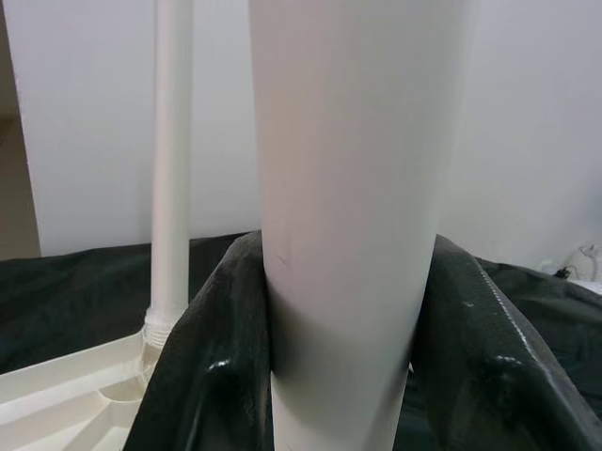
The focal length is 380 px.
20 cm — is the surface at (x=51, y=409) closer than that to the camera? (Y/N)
N

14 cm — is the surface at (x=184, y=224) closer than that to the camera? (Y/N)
N

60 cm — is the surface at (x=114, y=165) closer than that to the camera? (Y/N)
Y

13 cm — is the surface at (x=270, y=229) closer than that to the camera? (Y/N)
Y

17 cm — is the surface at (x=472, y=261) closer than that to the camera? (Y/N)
Y

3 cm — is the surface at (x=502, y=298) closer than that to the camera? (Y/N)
N

